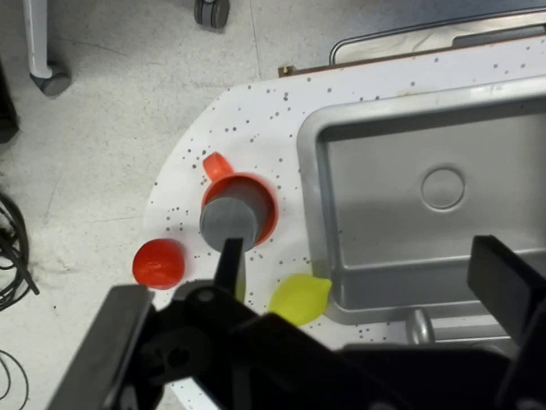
Measured in 3D, the distance from the spot at column 36, row 38 to the red cup at column 218, row 164 is 65.0cm.
Of the spot at column 36, row 38 and the grey cup at column 228, row 219, the one farther from the camera is the spot at column 36, row 38.
In this image, the depth of the yellow lemon at column 300, row 298 is roughly 33.1cm.
The red cup at column 218, row 164 lies at roughly 33.2cm from the camera.
